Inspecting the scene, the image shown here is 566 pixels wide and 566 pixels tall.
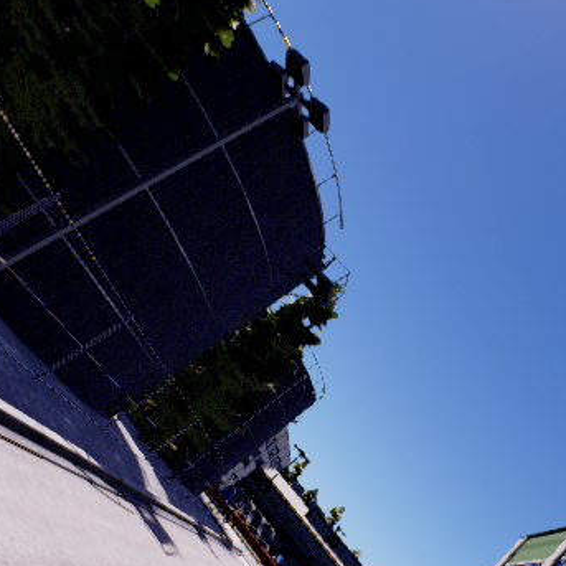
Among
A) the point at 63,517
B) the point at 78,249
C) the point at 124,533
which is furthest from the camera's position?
the point at 78,249

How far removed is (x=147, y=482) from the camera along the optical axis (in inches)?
884

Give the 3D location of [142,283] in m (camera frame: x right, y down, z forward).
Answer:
(-4.93, 0.12, 19.65)

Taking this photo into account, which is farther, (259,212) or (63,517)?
(259,212)

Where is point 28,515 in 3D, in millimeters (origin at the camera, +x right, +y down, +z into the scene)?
(-3662, 3411, 7708)

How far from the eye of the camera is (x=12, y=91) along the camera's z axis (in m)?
14.1

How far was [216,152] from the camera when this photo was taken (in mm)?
19721

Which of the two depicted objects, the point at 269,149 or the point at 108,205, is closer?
the point at 108,205

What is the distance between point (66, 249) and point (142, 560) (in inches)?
407

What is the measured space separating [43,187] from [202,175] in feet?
16.5

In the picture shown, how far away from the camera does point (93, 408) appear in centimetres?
2169

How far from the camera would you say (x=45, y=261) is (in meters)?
17.8

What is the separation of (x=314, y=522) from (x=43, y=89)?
2854 inches

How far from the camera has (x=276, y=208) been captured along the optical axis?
21619 mm

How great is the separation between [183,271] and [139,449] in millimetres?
11884

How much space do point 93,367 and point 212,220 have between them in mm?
6986

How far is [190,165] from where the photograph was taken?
19.4m

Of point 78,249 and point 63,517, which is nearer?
point 63,517

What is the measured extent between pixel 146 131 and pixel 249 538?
57.6 metres

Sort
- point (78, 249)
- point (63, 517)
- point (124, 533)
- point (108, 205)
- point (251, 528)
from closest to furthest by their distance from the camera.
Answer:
point (63, 517) < point (124, 533) < point (108, 205) < point (78, 249) < point (251, 528)

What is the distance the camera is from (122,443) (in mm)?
22891

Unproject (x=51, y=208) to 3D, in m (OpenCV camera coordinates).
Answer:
(-7.12, -2.19, 17.74)

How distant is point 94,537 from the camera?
9774mm
